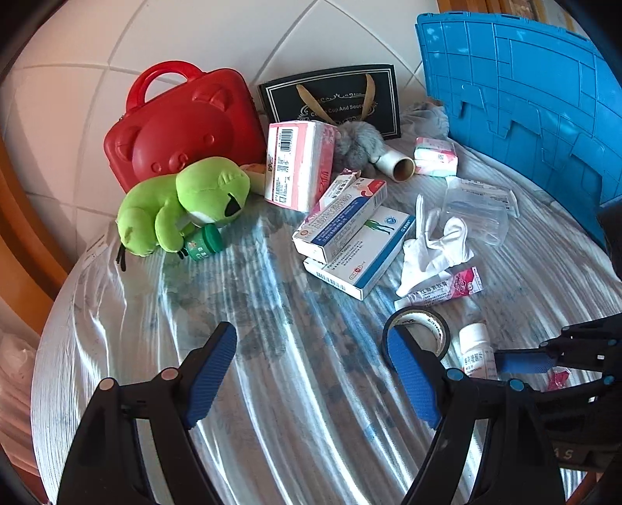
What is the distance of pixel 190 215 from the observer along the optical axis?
0.900 ft

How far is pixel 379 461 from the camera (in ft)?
0.385

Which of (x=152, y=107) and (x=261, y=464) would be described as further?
(x=152, y=107)

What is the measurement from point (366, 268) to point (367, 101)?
14.27 inches

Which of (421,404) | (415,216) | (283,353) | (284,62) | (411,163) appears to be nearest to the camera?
(421,404)

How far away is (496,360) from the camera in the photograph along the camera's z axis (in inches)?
5.24

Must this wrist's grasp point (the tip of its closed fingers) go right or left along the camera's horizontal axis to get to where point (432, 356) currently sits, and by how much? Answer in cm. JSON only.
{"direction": "right", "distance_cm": 5.0}

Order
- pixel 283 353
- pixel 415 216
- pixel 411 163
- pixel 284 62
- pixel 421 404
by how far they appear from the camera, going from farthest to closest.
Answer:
1. pixel 284 62
2. pixel 411 163
3. pixel 415 216
4. pixel 283 353
5. pixel 421 404

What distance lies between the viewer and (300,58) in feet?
1.512

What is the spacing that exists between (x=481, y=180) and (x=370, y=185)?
0.685ft

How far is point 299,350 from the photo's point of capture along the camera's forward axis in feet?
0.633

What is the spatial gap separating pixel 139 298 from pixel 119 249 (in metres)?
0.076

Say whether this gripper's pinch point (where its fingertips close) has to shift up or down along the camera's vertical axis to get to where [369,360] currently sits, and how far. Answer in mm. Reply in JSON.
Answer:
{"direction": "down", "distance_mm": 42}

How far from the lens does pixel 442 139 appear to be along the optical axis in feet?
1.357

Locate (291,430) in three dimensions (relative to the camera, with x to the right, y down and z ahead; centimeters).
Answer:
(-1.4, 12.6, 14.6)

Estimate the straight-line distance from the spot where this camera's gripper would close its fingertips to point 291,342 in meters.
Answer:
0.078

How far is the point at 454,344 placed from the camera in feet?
0.531

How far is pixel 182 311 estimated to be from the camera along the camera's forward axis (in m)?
0.246

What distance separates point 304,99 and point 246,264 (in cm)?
31.4

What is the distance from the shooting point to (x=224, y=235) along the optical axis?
13.04 inches

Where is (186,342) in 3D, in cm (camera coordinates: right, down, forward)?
(-12.9, 8.3, 21.5)

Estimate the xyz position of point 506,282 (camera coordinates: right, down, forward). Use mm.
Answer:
(199, 20, 180)

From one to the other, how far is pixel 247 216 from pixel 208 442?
0.987 feet

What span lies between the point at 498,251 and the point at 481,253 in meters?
0.026

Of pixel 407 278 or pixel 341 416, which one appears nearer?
pixel 341 416

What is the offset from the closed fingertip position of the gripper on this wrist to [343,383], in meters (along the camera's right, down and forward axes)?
(0.026, 0.057, 0.035)

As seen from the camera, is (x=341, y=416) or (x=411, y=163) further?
(x=411, y=163)
